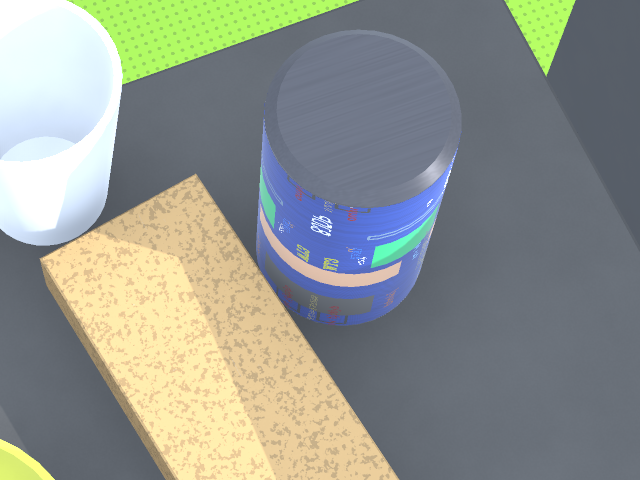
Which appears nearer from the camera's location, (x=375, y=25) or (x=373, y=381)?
(x=373, y=381)

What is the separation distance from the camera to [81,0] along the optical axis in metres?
1.595

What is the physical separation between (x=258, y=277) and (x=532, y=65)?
0.161 m

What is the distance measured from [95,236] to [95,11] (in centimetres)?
99.4

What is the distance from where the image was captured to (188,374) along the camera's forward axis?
61.1 centimetres

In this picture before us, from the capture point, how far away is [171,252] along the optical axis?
629 mm

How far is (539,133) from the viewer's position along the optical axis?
0.691 metres

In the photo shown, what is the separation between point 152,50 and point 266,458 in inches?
40.18

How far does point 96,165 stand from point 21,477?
0.114 m

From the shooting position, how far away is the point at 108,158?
2.026 ft

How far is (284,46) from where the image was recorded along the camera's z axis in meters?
0.700

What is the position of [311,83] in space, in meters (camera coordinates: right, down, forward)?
(-0.003, -0.052, 0.556)

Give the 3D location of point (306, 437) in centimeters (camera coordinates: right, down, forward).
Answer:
(-0.5, 7.1, 60.5)

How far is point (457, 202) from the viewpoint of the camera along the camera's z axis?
0.677 m

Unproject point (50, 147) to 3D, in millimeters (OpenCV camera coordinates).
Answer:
(-108, -37, 671)

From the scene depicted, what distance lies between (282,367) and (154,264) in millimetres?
62

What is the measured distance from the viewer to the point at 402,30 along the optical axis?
0.706 meters

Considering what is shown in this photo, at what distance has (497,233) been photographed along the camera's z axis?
672mm

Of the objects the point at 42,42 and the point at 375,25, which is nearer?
the point at 42,42

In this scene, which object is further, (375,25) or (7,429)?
(375,25)

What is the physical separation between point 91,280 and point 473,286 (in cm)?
15.1
